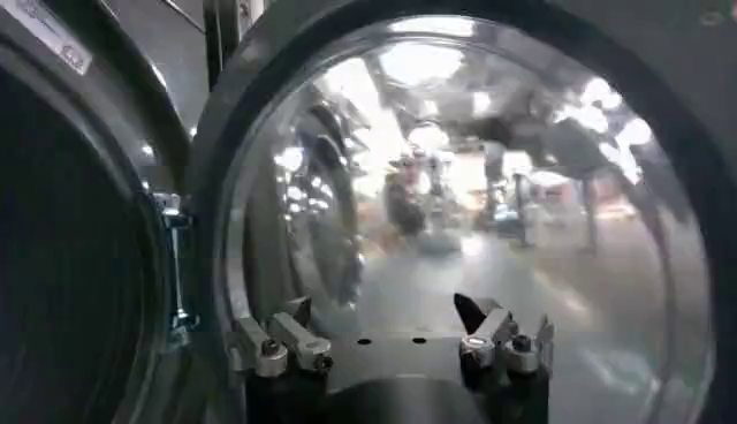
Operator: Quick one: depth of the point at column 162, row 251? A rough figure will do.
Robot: 17 in
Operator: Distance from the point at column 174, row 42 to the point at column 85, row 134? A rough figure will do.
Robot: 7 in
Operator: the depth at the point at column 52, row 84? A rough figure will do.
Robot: 13 in
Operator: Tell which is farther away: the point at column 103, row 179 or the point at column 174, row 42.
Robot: the point at column 174, row 42
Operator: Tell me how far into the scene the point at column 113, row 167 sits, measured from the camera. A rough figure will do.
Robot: 15 in
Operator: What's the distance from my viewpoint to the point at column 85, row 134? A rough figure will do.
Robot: 14 in
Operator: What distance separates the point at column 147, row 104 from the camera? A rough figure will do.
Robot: 16 in
